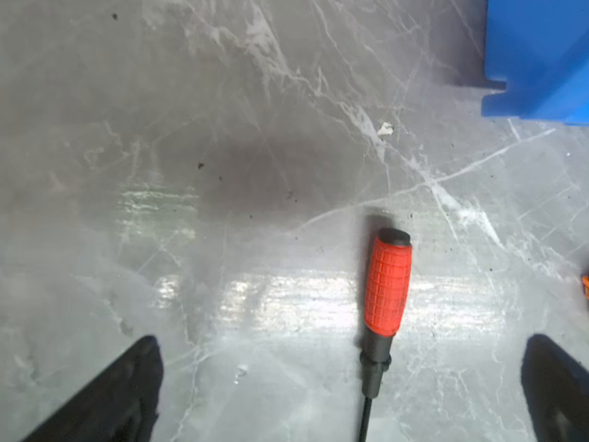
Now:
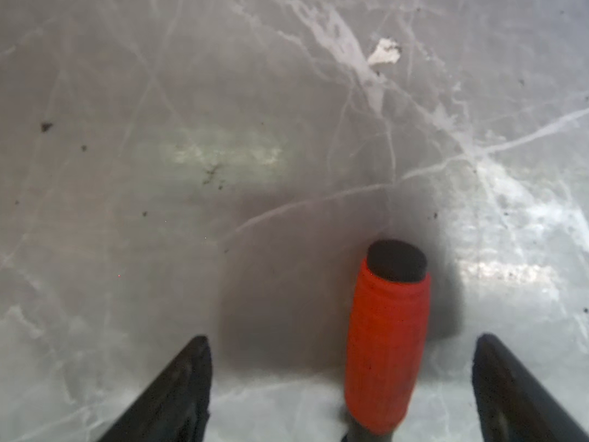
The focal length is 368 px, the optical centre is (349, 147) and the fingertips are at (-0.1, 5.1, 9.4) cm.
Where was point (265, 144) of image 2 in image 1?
[322, 176]
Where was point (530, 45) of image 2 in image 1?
[456, 127]
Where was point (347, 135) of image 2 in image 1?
[366, 171]
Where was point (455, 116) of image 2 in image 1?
[420, 162]
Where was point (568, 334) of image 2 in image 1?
[482, 284]
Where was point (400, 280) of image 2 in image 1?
[399, 246]
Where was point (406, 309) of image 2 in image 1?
[401, 262]
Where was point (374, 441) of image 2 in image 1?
[383, 343]
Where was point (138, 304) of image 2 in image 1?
[240, 273]
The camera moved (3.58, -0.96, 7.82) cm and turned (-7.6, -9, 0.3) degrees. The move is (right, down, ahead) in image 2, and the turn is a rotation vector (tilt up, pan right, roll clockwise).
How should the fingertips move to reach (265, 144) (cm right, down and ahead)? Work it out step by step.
In image 1: (322, 176)
Lens distortion: small
Without the rotation = (322, 176) rotated by (7.6, 9, -0.3) degrees = (380, 127)
Parallax in x = 380 - 265 = 115 px
Pixels from centre = 380 - 349 = 31 px
Depth = (focal length × move right - pixels from centre × move ahead) / parallax = (368 × 3.58 - 31 × 7.82) / 115 = (1317.44 - 242.42) / 115 = 1075.02 / 115 = 9.3 cm
Right of the camera = (x - centre x) × depth / focal length = (265 - 349) × 9.3 / 368 = -2.1 cm
Down from the camera = (y - centre y) × depth / focal length = (144 - 147) × 9.3 / 368 = -0.1 cm
From the fingertips = (right, down, depth) - fingertips = (-2.1, -0.1, 9.3) - (-0.1, 5.1, 9.4) = (-2.0, -5.2, -0.1) cm
Between the fingers? no
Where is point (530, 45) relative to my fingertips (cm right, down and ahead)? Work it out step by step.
In image 1: (456, 127)
Lens distortion: small, but non-square pixels can throw off triangulation
Depth ≈ 9.1 cm
Right of the camera = (x - centre x) × depth / focal length = (530 - 349) × 9.1 / 368 = 4.5 cm
Down from the camera = (y - centre y) × depth / focal length = (45 - 147) × 9.1 / 368 = -2.5 cm
From the fingertips = (right, down, depth) - fingertips = (4.5, -2.5, 9.1) - (-0.1, 5.1, 9.4) = (4.6, -7.6, -0.3) cm
Between the fingers? no
